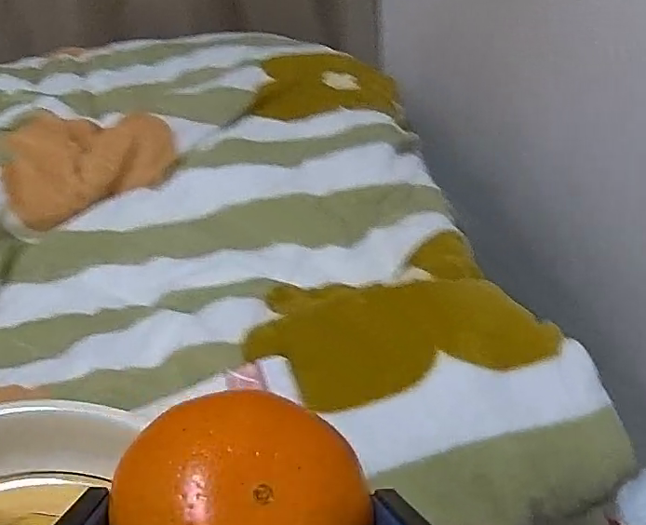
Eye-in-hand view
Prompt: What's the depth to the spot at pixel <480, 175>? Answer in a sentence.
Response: In camera coordinates, the spot at pixel <480, 175> has a depth of 98.9 centimetres.

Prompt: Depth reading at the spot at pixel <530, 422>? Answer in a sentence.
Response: The image puts the spot at pixel <530, 422> at a depth of 42.2 centimetres.

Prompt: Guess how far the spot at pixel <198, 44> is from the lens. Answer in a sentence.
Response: Looking through the camera, the spot at pixel <198, 44> is about 112.8 centimetres away.

